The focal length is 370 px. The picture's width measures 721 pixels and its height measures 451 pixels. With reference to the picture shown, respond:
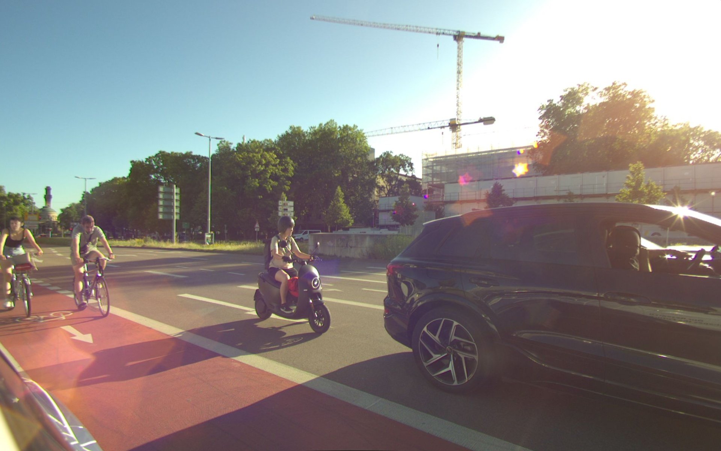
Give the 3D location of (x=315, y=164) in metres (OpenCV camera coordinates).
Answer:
(-8.29, -12.05, 78.25)

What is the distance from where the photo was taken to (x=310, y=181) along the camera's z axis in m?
73.3

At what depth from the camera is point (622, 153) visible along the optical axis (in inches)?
1905

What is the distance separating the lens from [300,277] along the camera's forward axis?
19.3 ft

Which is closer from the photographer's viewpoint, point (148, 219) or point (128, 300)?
point (128, 300)

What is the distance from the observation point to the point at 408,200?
36054 millimetres

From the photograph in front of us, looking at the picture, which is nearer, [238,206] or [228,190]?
[238,206]

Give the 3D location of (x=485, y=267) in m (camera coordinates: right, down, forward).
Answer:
(1.12, 0.36, 3.21)

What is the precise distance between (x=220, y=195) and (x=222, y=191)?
28.8 inches

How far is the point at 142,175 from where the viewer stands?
79455 millimetres

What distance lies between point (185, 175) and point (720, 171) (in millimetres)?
80382

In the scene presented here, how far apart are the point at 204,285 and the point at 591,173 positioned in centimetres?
4572

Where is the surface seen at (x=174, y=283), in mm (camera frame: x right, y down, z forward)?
(-5160, 1648, 10686)

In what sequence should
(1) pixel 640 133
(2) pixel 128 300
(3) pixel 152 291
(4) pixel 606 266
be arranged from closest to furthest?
(4) pixel 606 266, (2) pixel 128 300, (3) pixel 152 291, (1) pixel 640 133

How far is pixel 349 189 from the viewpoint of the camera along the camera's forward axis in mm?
79243

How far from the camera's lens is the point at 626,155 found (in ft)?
172

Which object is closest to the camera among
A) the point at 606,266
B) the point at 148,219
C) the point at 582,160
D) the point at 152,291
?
the point at 606,266

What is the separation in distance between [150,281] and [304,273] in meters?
8.25

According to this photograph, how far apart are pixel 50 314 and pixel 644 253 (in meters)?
9.02

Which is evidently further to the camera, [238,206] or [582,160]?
[238,206]

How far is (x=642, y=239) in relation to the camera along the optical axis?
3.41 metres

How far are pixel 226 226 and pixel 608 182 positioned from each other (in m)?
57.5

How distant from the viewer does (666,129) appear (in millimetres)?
45857
